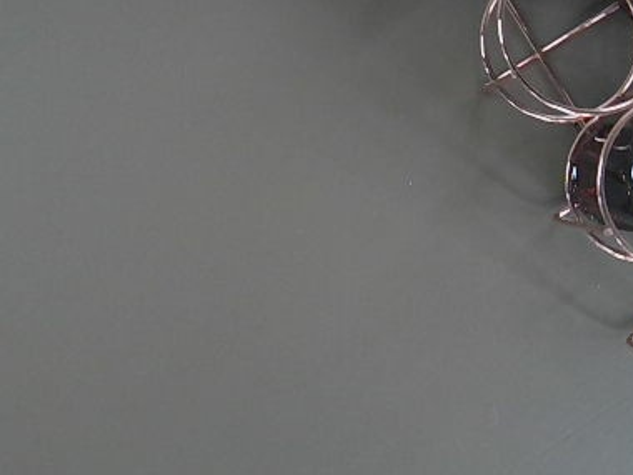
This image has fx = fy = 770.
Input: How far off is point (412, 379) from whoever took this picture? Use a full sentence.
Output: The camera sees point (412, 379) at a depth of 47.8 cm.
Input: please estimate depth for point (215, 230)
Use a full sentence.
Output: The camera sees point (215, 230) at a depth of 48.0 cm.
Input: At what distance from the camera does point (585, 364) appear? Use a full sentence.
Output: Point (585, 364) is at a depth of 46.8 cm.
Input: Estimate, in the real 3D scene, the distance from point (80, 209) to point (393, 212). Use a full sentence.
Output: The Euclidean distance from point (80, 209) to point (393, 212) measures 19.0 cm.
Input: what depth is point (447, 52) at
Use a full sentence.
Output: The distance from the camera to point (447, 52) is 45.9 cm.
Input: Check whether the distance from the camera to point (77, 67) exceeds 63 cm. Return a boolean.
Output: false
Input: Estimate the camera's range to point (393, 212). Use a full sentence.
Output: Measured from the camera, point (393, 212) is 47.0 cm away.
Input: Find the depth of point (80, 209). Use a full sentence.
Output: From the look of it, point (80, 209) is 48.5 cm from the camera.
